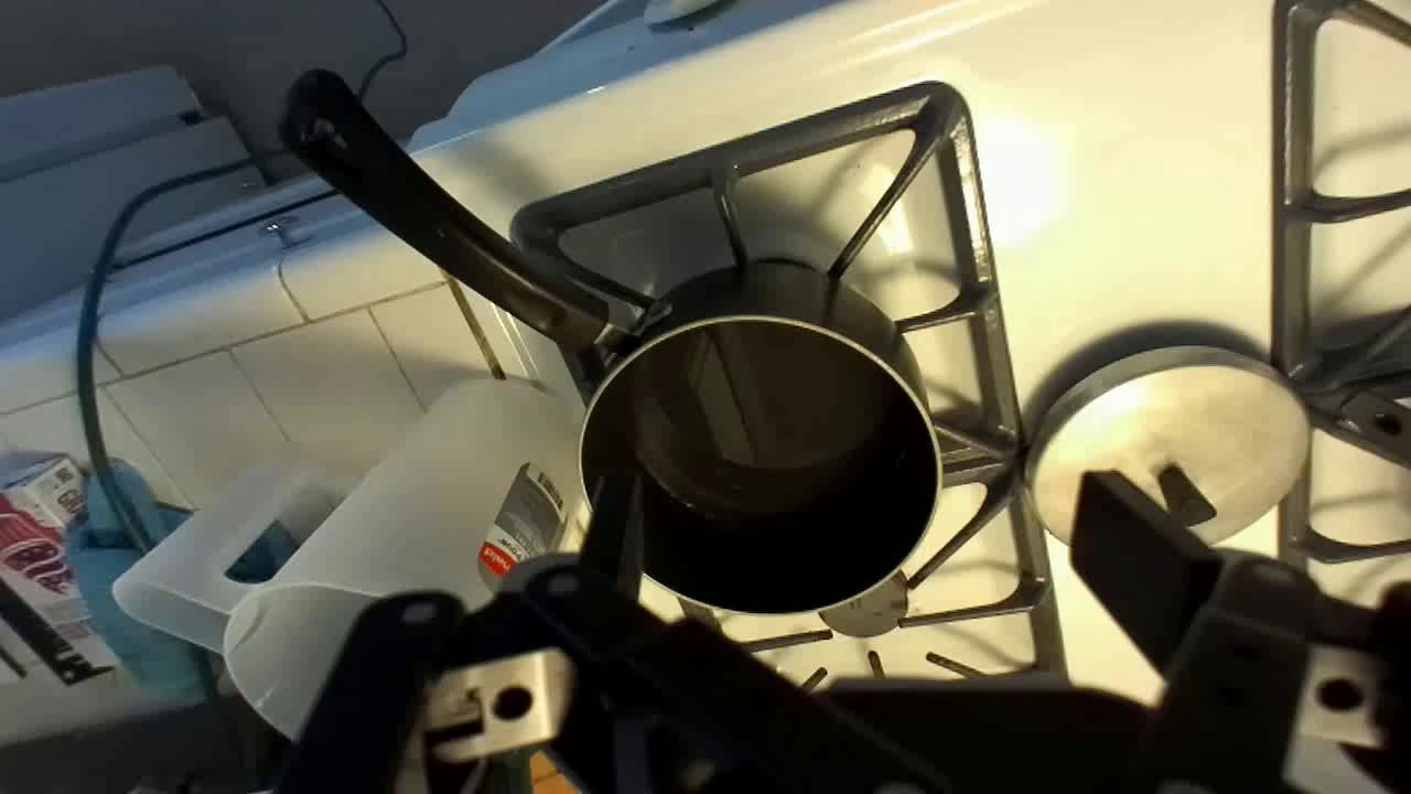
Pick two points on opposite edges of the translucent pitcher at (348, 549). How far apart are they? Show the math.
Real size ≈ 22.7 cm
Edges: (209, 648), (561, 400)
Size in the image = √((561 - 209)² + (648 - 400)²) = 431 px
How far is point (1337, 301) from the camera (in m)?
0.46
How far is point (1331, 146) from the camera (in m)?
0.41
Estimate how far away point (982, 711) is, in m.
0.09
